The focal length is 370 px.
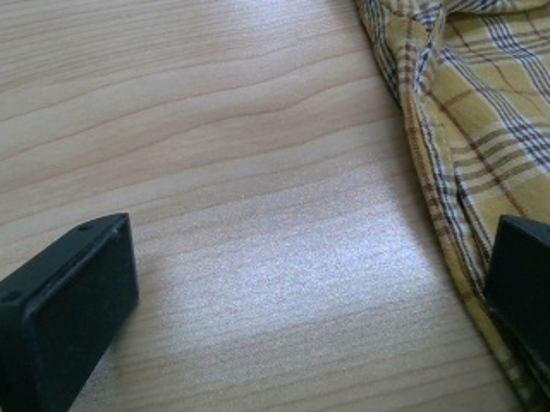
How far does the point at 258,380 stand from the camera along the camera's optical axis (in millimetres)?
89

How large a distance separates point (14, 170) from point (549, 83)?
18.1 centimetres

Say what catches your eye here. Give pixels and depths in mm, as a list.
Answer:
- shirt (535, 112): 119 mm

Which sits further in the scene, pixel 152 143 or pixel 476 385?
pixel 152 143

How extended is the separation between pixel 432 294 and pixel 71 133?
0.397ft

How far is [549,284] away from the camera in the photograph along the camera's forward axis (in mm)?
68

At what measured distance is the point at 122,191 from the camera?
11.2 cm

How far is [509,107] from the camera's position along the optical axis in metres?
0.116

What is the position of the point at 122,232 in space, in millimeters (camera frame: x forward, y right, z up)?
(82, -33, -6)

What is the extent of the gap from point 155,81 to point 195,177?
4.4 cm

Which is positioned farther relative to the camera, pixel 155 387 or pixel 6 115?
pixel 6 115

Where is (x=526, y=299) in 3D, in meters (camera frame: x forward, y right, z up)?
(0.073, 0.050, -0.019)

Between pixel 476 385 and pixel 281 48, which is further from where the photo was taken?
pixel 281 48

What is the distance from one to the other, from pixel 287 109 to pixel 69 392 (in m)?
0.099

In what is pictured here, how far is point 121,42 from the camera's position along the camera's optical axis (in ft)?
0.469

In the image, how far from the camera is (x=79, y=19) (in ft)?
0.490

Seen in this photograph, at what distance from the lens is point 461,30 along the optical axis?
13.8cm

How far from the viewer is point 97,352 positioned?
0.241 feet
